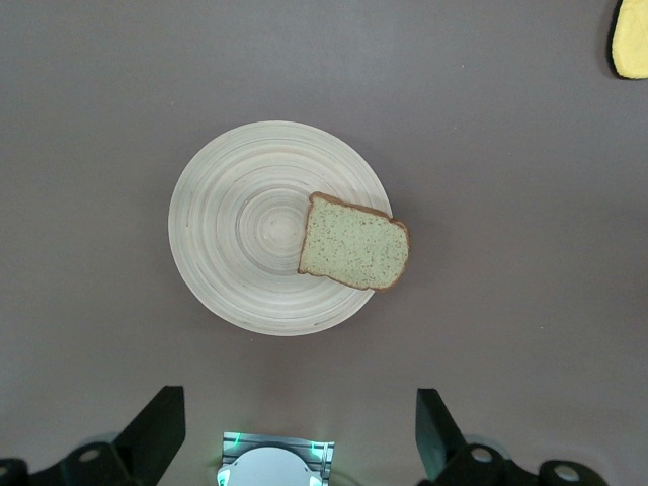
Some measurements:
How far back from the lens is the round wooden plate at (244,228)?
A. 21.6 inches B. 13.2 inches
A.
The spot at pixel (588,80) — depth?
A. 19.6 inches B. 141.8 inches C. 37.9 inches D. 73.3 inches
A.
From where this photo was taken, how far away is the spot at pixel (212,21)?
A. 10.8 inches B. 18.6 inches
B.
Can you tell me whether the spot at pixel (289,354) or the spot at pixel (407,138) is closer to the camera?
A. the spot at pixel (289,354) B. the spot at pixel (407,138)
B.
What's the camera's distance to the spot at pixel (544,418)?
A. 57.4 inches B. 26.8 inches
B.
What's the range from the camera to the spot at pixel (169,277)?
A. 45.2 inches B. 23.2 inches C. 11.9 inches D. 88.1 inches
B.
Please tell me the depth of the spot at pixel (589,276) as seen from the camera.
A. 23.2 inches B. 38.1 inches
A.
